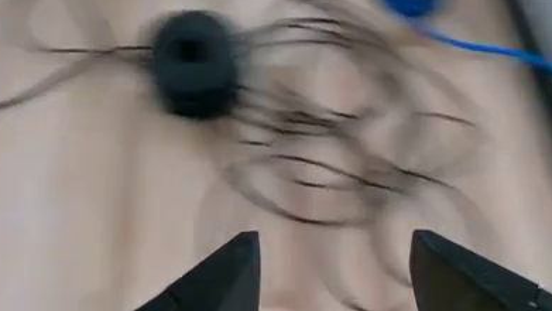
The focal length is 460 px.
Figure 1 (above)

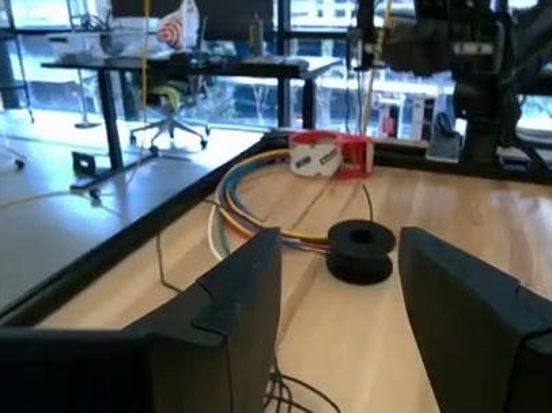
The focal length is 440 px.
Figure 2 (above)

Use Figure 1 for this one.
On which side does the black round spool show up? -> Left
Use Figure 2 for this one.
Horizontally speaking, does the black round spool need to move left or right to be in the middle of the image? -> Left
